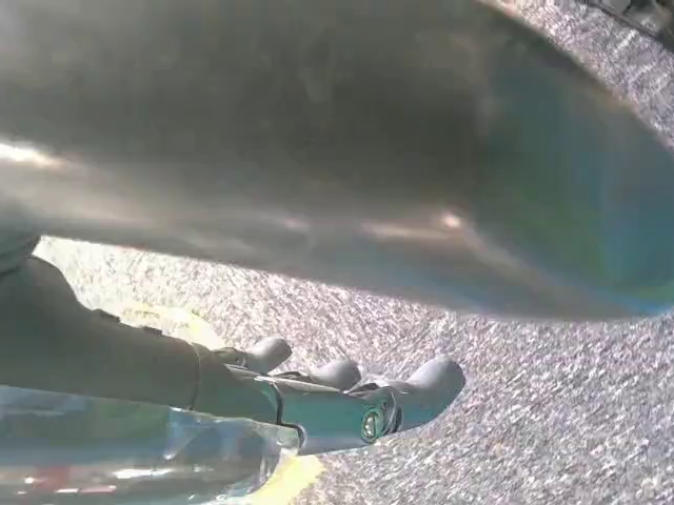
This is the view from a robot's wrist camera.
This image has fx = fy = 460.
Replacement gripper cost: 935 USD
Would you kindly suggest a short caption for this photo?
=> Robotic hand above a speckled floor
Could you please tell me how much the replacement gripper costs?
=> 935 USD
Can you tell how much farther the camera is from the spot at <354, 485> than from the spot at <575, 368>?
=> Around 0.152 m
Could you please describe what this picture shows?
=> A close-up view shows a robotic hand with grey fingertips, a large shiny, smooth grey form across the top, and a clear, shiny object at the lower left, all above a speckled grey floor.
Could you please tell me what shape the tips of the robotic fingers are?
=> The fingertips are rounded.
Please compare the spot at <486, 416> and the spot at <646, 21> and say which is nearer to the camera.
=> The spot at <646, 21>
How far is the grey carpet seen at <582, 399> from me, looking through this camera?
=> Around 0.532 m
